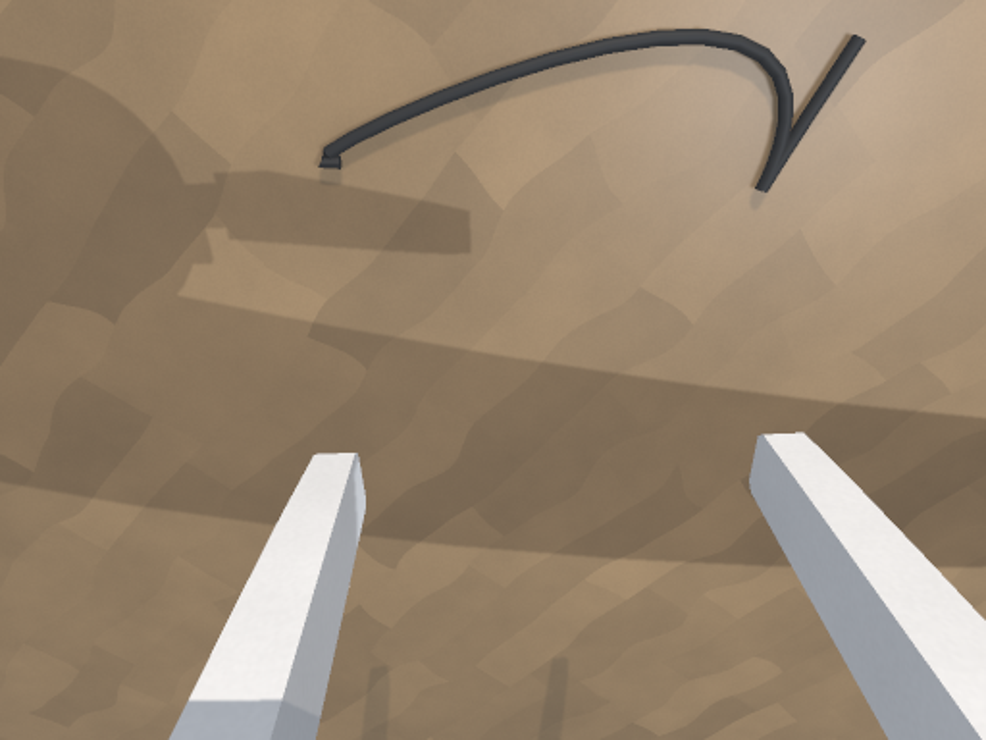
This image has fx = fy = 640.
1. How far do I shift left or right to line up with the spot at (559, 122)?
1.0 cm to the right
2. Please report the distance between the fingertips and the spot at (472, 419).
12.4 cm
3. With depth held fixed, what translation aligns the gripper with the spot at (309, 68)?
5.7 cm to the left, 5.3 cm up
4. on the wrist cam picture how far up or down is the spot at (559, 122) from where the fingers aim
4.0 cm up
